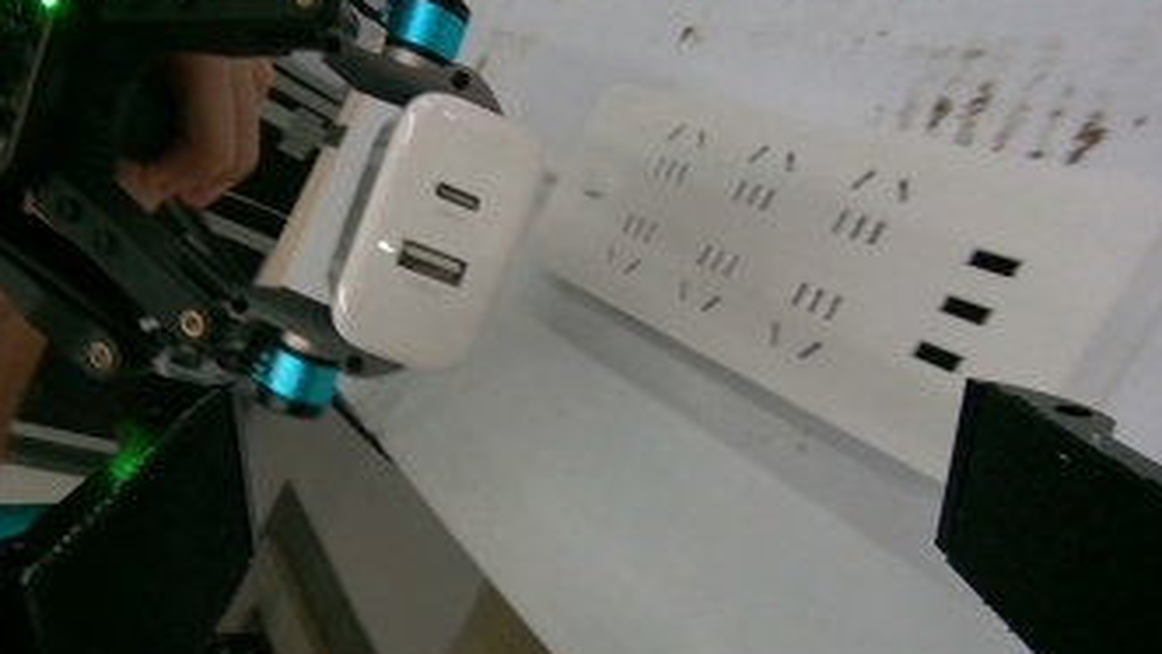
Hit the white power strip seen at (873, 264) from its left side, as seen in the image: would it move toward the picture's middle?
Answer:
no
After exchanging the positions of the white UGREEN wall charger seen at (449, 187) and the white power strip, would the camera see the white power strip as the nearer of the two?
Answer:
yes
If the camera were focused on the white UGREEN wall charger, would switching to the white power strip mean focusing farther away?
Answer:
yes
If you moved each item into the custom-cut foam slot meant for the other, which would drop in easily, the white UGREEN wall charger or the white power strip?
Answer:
the white UGREEN wall charger
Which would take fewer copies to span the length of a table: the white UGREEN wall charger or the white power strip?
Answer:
the white power strip
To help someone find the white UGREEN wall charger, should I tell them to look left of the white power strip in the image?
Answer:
yes
